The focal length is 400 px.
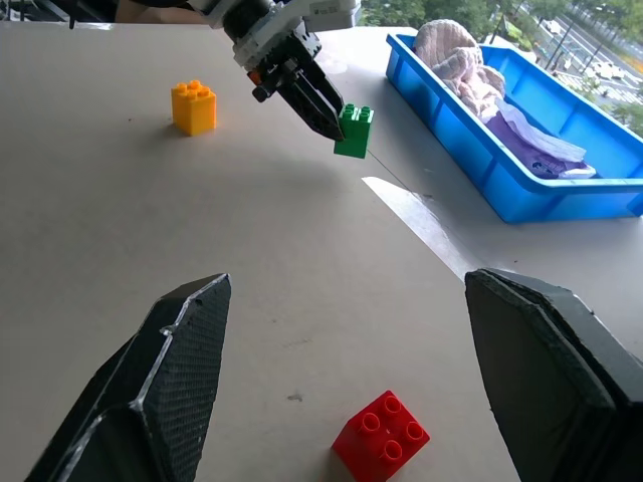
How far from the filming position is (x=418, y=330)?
26.8 cm

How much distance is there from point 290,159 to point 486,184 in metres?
0.196

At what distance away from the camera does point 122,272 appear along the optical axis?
0.253 metres

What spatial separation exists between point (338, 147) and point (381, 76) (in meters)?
0.248

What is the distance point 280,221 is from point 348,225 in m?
0.056

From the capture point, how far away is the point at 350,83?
1.731ft

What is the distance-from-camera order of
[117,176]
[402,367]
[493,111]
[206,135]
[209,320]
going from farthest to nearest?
[493,111] > [206,135] > [117,176] > [402,367] > [209,320]

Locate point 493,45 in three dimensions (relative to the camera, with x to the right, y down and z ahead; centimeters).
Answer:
(27.2, -30.3, 60.0)

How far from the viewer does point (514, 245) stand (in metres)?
0.357

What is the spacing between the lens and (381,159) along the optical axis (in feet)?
1.345

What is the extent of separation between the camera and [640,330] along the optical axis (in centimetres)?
30.8

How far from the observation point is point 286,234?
0.306m

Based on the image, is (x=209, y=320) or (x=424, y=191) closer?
(x=209, y=320)

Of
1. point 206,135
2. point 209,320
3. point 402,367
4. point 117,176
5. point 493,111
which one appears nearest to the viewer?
point 209,320

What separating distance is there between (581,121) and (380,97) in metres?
0.261

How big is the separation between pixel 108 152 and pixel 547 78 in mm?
571

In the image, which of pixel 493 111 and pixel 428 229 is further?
pixel 493 111

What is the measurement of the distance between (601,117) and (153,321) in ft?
1.926

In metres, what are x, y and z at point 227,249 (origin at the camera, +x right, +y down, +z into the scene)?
(-0.064, 0.005, 0.283)

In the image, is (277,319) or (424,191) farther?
(424,191)

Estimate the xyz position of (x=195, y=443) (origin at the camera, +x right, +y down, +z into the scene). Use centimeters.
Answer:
(-2.3, 3.8, 7.5)

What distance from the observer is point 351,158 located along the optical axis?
40.0cm

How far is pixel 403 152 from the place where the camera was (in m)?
0.429
